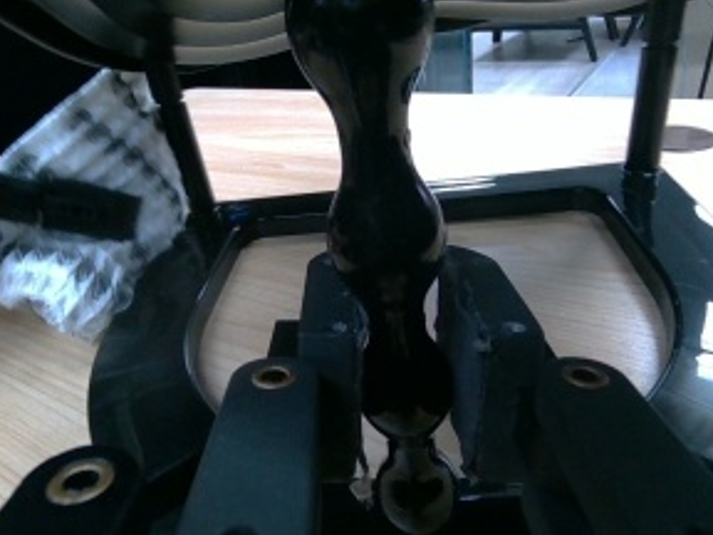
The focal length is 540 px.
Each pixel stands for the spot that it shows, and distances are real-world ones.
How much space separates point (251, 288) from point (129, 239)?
0.200 ft

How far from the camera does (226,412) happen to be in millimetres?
65

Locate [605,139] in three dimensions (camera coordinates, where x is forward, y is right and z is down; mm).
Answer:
(367, 170, -87)

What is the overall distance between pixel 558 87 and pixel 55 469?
289.1 centimetres

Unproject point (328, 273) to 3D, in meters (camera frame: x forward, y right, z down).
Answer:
(0.096, -0.005, 0.001)

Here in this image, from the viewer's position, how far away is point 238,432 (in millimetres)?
62

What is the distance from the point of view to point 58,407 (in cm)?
21.2

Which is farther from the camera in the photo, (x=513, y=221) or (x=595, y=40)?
(x=595, y=40)

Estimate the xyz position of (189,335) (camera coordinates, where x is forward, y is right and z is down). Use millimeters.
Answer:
(226, -70, 29)

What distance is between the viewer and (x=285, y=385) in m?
0.070

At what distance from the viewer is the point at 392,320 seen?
0.294 feet

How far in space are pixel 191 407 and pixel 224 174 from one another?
0.248 metres

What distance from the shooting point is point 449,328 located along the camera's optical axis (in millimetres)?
94

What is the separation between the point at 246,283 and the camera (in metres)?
0.271

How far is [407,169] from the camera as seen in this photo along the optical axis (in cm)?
8.2

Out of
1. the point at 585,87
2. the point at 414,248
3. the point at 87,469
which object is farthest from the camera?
the point at 585,87

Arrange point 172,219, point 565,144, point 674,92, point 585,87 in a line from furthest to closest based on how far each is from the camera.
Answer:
point 585,87 → point 674,92 → point 565,144 → point 172,219

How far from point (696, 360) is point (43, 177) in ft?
0.881

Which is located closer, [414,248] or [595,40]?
[414,248]

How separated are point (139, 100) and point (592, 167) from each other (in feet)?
0.803

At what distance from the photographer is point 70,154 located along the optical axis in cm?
24.2

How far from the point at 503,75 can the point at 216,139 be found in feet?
9.049

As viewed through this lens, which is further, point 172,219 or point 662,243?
point 172,219
